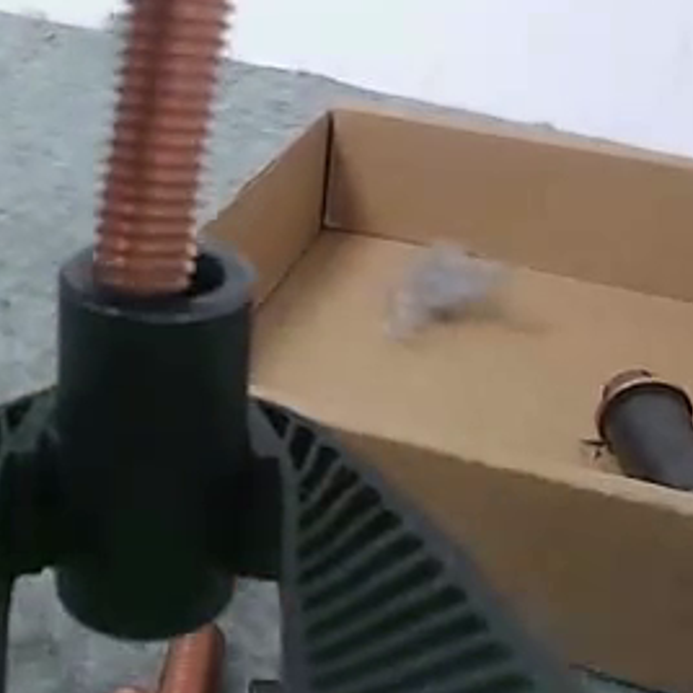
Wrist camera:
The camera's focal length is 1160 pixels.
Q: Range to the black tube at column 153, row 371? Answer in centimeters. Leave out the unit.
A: 10.3
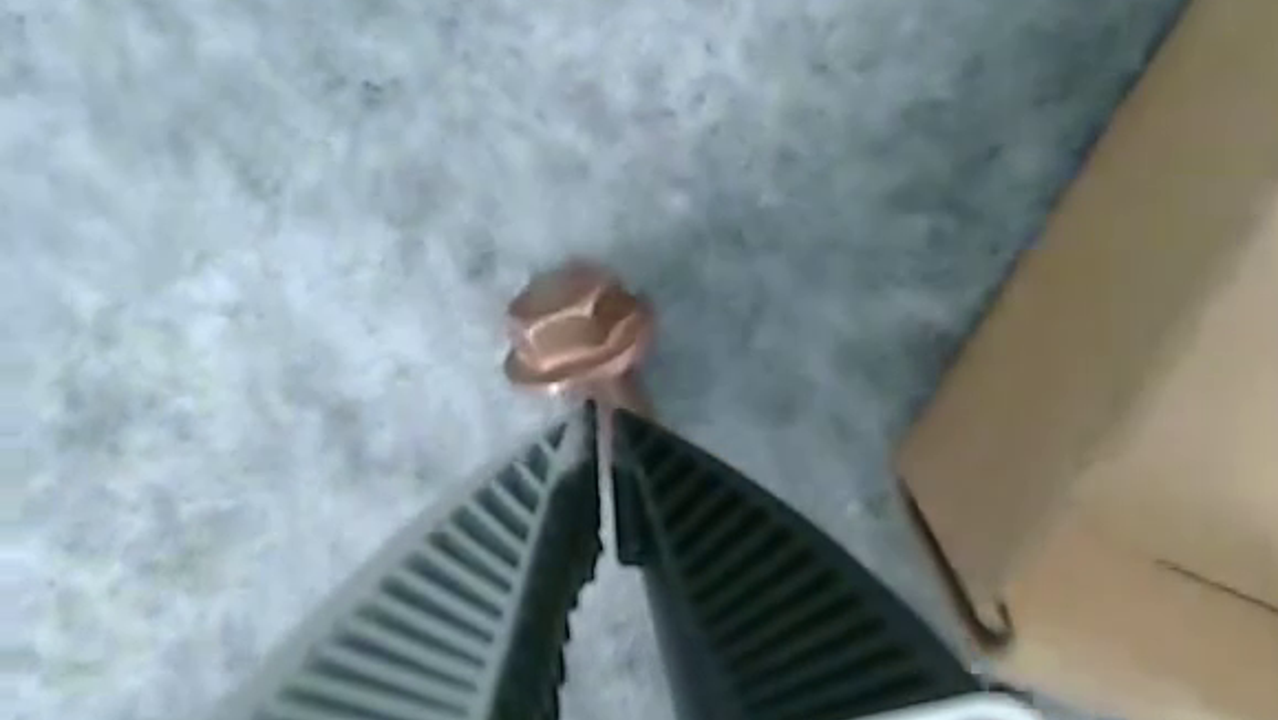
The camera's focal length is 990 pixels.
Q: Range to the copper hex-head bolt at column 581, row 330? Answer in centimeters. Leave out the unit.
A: 13.0
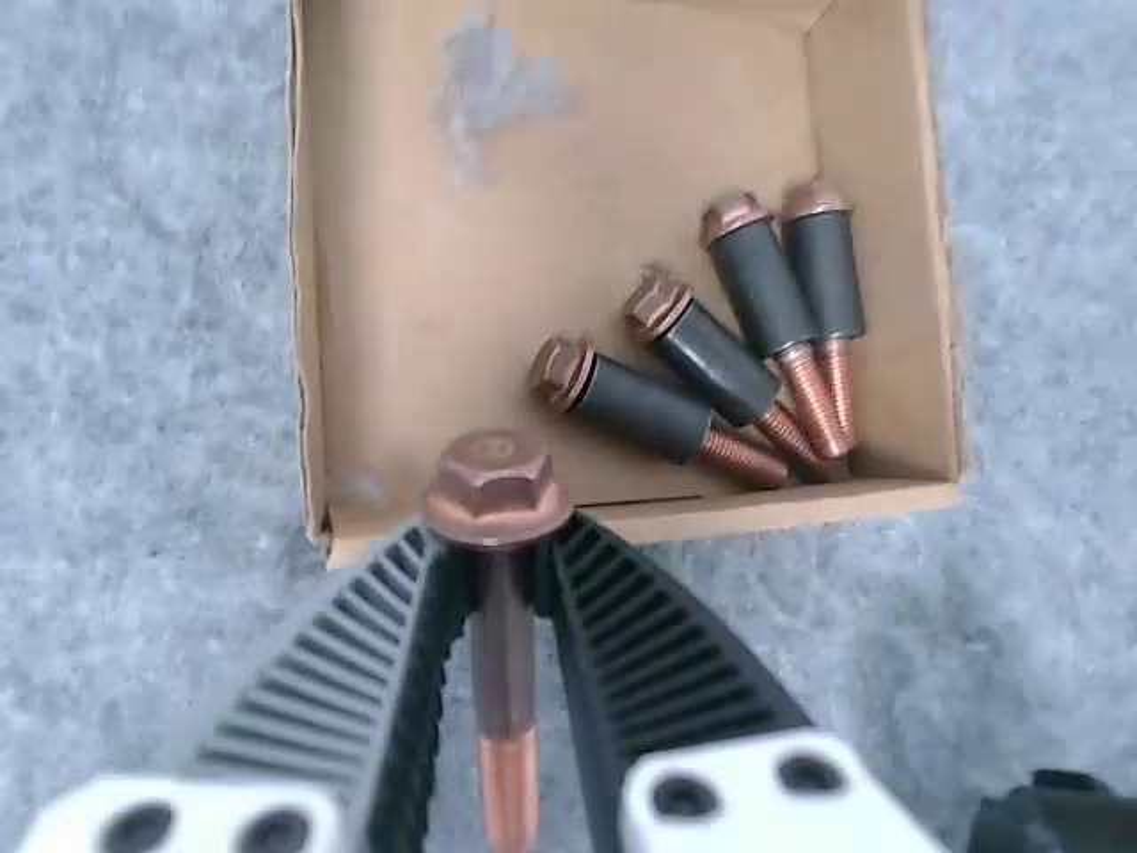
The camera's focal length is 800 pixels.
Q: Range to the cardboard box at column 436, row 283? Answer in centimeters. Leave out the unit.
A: 20.3
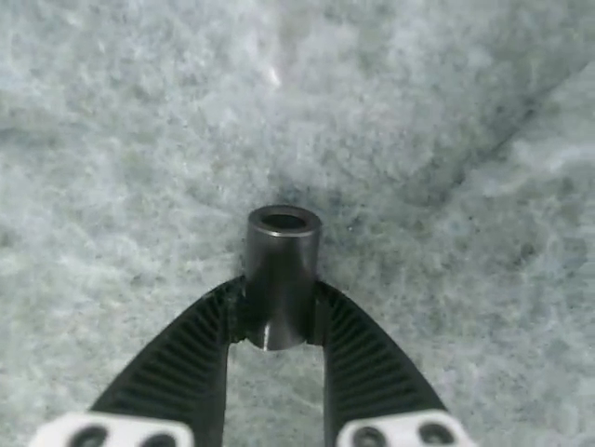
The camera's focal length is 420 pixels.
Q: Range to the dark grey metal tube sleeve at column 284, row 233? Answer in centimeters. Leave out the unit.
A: 9.9
